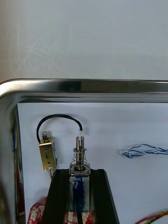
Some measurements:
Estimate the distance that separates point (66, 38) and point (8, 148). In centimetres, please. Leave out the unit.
12.8

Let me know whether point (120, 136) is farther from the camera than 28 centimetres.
No

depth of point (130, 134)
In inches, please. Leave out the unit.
6.4

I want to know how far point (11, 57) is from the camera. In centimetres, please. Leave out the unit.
13.8

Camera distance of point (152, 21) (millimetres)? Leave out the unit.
147

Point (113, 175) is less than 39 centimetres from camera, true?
Yes

